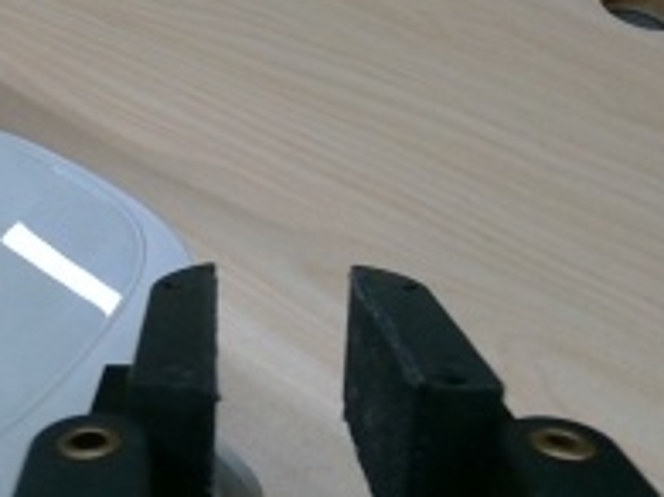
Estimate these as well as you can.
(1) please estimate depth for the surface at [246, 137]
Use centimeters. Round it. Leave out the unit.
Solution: 33
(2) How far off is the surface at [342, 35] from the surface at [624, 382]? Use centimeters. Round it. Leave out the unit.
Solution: 22
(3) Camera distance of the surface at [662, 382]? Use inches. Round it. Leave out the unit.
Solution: 11
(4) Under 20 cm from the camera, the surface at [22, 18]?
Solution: No.
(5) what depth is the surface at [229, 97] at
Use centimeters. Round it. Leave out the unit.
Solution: 35
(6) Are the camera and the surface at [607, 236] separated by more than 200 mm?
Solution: Yes.
